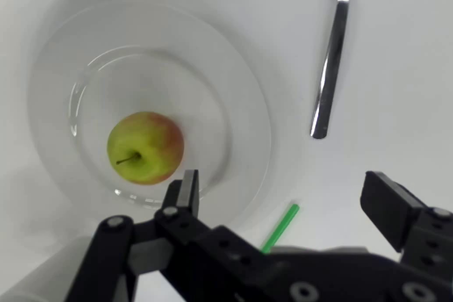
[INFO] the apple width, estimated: 7.3 centimetres
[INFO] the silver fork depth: 27.3 centimetres
